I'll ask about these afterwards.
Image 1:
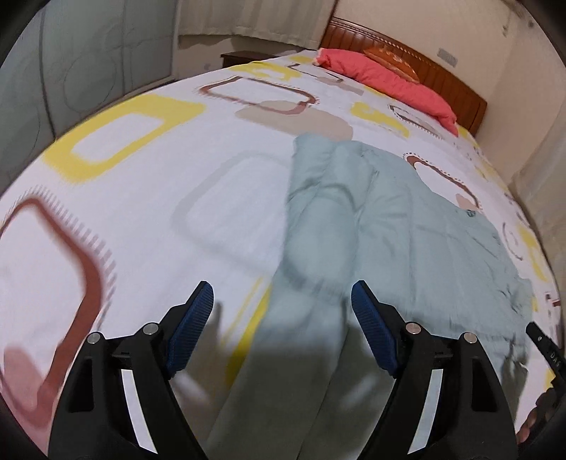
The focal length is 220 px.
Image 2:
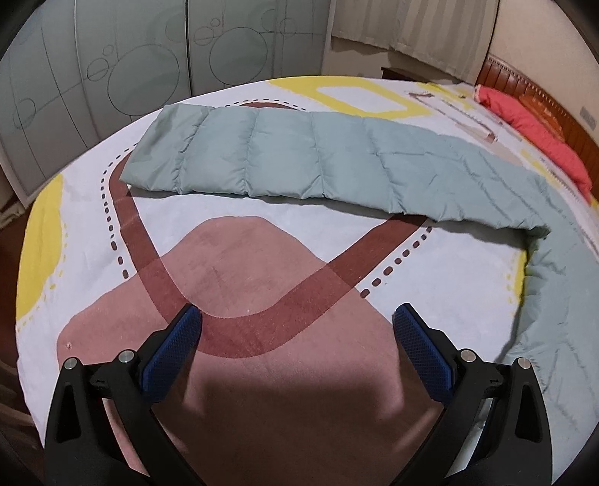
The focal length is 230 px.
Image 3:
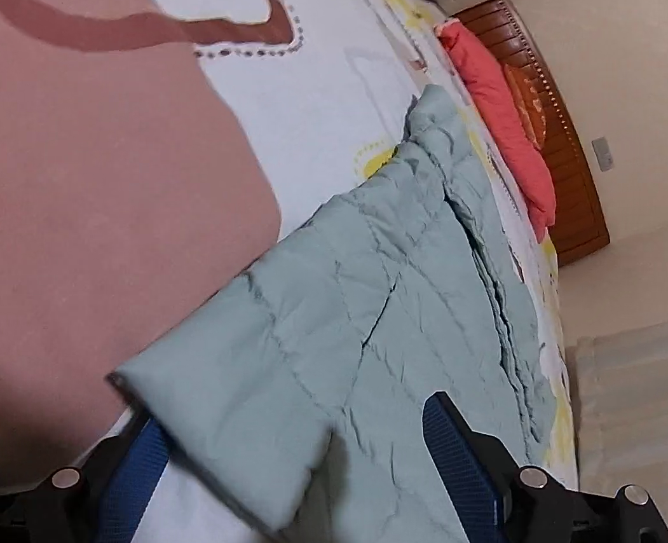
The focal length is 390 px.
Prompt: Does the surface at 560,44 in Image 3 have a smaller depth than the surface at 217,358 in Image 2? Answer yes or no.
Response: No

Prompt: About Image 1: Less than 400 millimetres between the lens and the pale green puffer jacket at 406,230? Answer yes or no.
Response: Yes

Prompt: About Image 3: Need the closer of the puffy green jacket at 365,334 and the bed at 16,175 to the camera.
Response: The bed

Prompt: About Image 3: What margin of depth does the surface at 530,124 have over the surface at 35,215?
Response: Approximately 1254 millimetres

